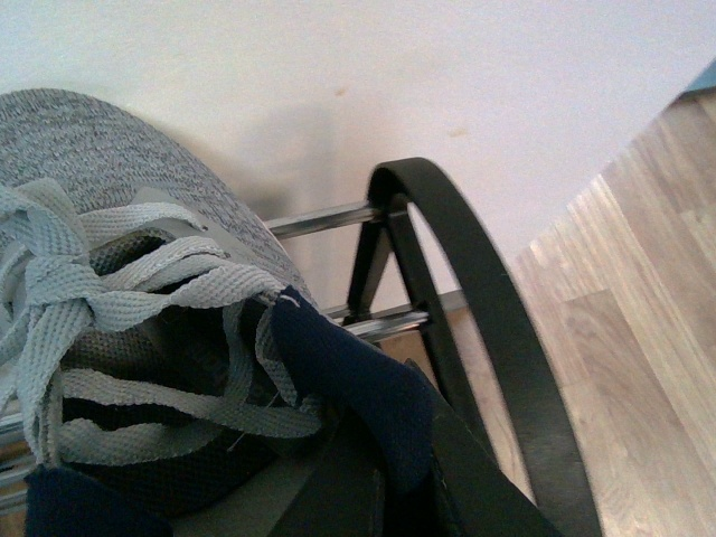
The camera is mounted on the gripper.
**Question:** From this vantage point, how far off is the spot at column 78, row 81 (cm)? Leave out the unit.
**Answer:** 16.7

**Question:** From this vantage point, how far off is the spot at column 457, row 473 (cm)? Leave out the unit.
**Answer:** 6.3

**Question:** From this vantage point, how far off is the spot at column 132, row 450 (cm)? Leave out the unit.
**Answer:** 9.0

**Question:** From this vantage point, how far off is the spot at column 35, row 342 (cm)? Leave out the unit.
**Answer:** 8.1

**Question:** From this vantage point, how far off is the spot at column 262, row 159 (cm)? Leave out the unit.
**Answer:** 24.3

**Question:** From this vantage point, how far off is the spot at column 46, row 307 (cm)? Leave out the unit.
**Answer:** 8.2

